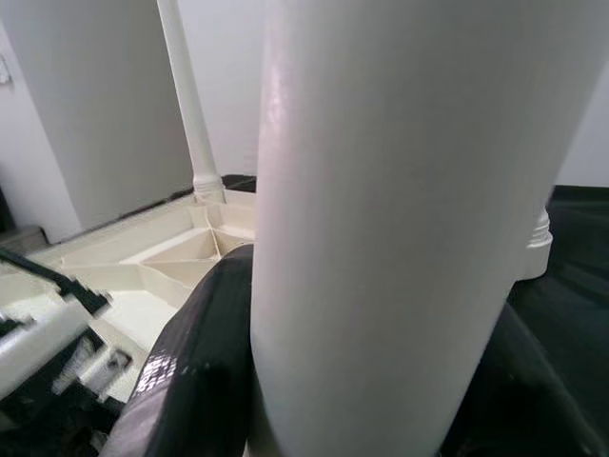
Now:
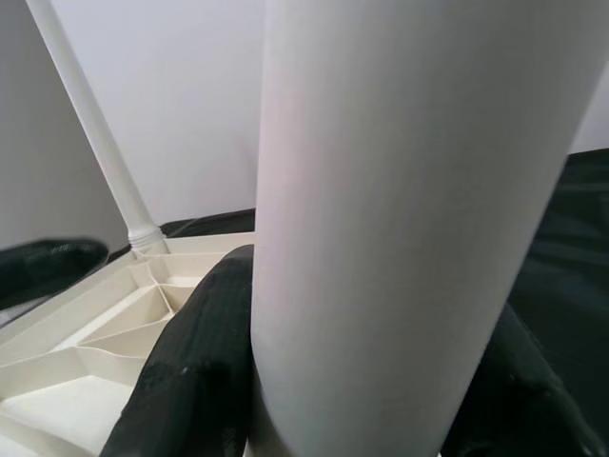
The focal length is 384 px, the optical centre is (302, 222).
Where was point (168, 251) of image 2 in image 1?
[225, 201]
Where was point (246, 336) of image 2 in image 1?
on the gripper
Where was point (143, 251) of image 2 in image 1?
[203, 196]
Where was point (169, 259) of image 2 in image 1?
[224, 208]
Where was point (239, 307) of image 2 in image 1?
on the gripper
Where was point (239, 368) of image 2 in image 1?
on the gripper
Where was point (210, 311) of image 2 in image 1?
on the gripper
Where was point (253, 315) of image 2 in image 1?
on the gripper
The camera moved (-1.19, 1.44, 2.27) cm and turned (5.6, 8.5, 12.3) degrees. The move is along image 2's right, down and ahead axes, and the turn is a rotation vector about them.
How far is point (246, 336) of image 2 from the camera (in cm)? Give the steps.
Same point in image 1: it moves with the camera, so can't triangulate
Estimated depth ≈ 6.0 cm
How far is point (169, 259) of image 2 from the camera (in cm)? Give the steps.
Same point in image 1: (224, 208)
Lens distortion: small
Without the rotation = (224, 208) rotated by (-5.6, -8.5, -12.3) degrees = (165, 270)
Parallax in y = 270 − 259 = 11 px
Pixels from centre = 270 − 222 = 48 px
Depth = (focal length × move down − pixels from centre × move ahead) / parallax = (384 × 1.44 − 48 × 2.27) / 11 = (552.96 − 108.96) / 11 = 444 / 11 = 40.4 cm
